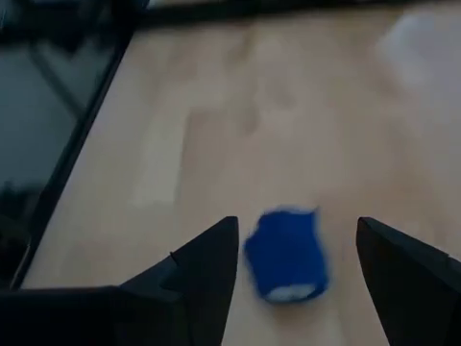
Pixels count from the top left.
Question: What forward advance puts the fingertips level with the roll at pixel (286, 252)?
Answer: About 0.082 metres.

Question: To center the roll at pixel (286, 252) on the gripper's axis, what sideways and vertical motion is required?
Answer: Right by 0.002 metres / down by 0.067 metres.

